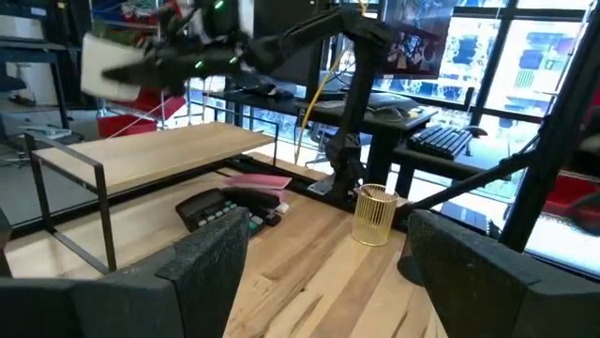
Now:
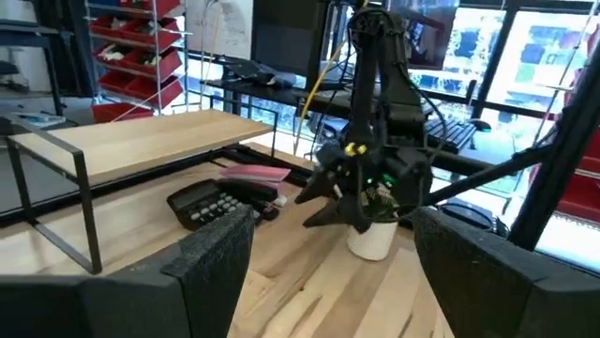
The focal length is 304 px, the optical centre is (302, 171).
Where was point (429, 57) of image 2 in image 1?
[424, 67]
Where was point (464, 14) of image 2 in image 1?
[460, 22]
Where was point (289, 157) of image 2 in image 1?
[290, 166]
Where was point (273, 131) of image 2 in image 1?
[274, 141]
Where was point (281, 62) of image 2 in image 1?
[282, 73]
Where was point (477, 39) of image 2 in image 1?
[476, 46]
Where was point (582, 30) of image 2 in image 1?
[576, 37]
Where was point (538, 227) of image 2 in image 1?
[526, 229]
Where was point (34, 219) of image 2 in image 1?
[52, 227]
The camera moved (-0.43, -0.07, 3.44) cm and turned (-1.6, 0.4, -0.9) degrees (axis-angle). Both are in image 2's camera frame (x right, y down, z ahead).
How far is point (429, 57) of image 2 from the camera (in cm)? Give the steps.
Same point in image 1: (424, 67)
Lens distortion: small
With the camera's turn undone = (424, 67) rotated by (1.6, -0.4, 0.9) degrees = (424, 60)
Disparity in x = 424 - 429 = -5 px, too small to triangulate
Depth ≈ 124.3 cm
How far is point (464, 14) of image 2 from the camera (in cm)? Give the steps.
Same point in image 1: (460, 22)
Lens distortion: small
With the camera's turn undone = (460, 22) rotated by (1.6, -0.4, 0.9) degrees = (462, 14)
Disparity in x = 462 - 464 = -2 px, too small to triangulate
Depth ≈ 268.7 cm
